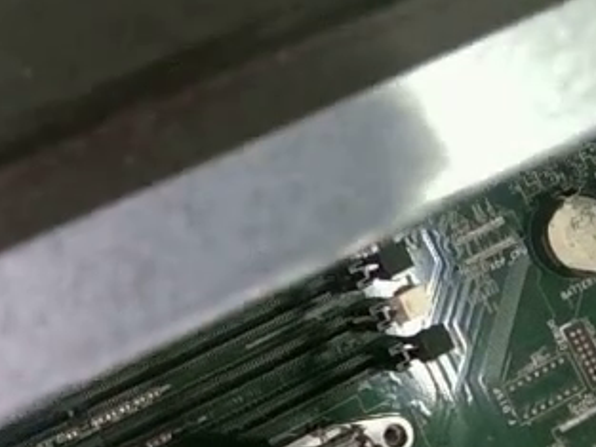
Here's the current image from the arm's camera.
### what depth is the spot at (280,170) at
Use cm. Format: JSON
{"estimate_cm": 3.5}

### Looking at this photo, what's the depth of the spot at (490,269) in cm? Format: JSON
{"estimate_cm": 20.5}

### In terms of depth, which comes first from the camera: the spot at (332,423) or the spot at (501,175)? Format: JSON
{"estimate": "spot at (501,175)"}

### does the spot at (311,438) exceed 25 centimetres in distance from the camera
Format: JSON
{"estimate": false}

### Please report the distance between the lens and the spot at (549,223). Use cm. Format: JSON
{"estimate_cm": 20.4}

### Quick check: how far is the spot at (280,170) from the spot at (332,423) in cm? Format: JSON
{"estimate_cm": 16.1}

